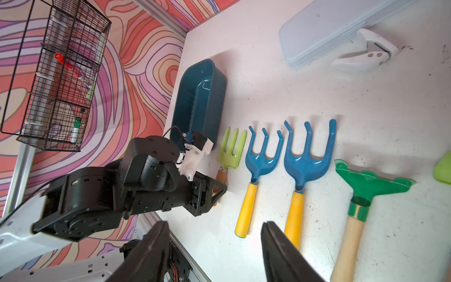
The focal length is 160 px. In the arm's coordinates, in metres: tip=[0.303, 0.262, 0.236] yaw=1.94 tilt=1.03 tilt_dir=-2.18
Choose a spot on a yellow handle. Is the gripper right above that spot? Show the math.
Yellow handle: at (242, 228)
Going straight down, the gripper lands at: (315, 211)
Offset right in the image ~ -0.133 m
Offset up in the image ~ -0.036 m
Image right, in the arm's axes = (cos(yaw), sin(yaw)) = (cos(1.94), sin(1.94)) = (-0.361, 0.933)
Image up, in the arm's axes = (-sin(yaw), cos(yaw)) = (-0.933, -0.361)
Move = offset right * image right + offset up * image up = -0.133 * (-0.361, 0.933) + (-0.036) * (-0.933, -0.361) = (0.082, -0.111) m
Target = tip + move = (0.303, 0.262) + (0.082, -0.111) = (0.385, 0.151) m
Length of the move = sqrt(0.082**2 + (-0.111)**2) = 0.138 m
Lined up (within 0.02 m)? 0.138 >= 0.02, so no
